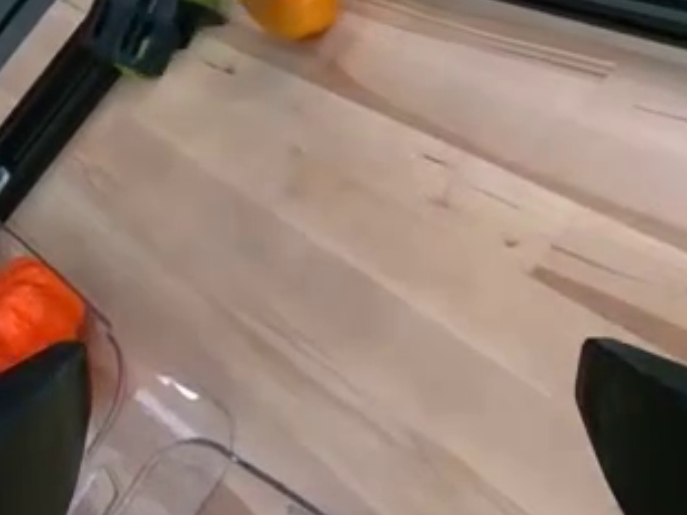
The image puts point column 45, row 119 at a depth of 0.599 meters.
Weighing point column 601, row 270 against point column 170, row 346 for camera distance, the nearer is point column 601, row 270.
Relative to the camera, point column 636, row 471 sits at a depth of 0.097 meters.
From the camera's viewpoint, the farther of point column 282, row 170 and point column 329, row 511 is point column 282, row 170.
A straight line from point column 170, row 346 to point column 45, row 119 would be 0.274 meters long.
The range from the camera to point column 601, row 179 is 0.369 meters.
